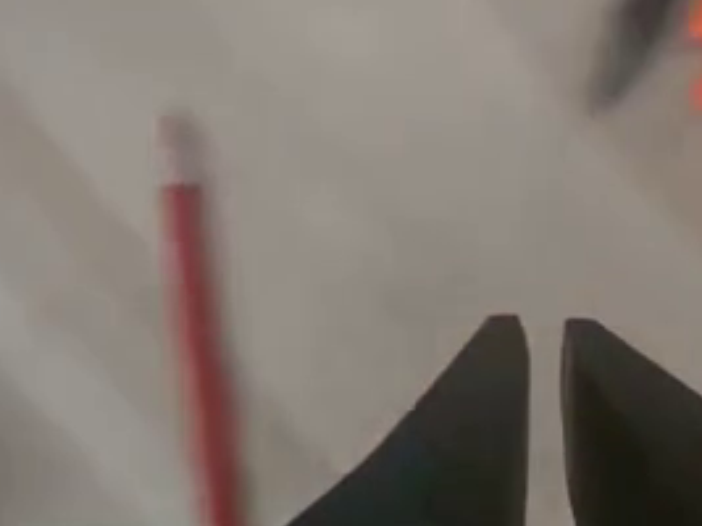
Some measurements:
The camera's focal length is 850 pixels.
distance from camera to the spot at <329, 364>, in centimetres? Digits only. 19.7
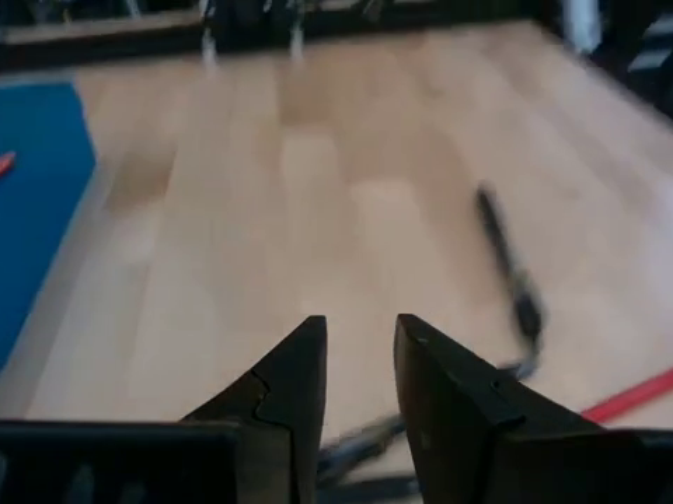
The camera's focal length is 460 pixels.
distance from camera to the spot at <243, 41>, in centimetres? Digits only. 55.0
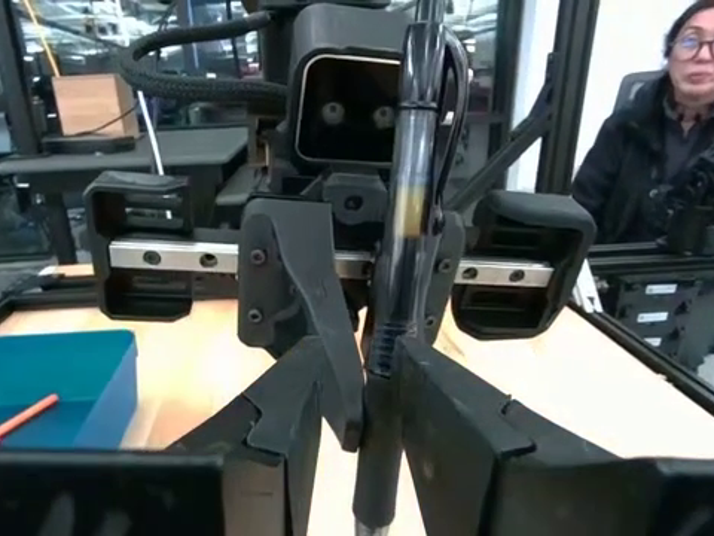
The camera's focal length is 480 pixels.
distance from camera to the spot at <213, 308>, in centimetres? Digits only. 61.0
